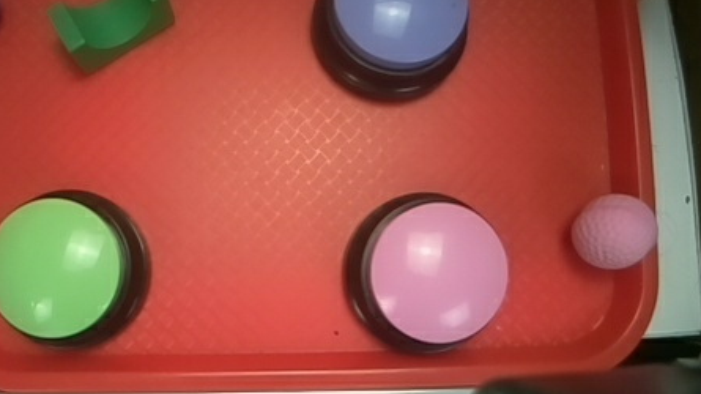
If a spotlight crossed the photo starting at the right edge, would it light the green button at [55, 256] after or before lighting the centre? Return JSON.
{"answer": "after"}
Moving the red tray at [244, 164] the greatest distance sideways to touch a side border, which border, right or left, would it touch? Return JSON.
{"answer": "right"}
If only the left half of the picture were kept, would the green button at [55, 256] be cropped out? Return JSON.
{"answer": "no"}
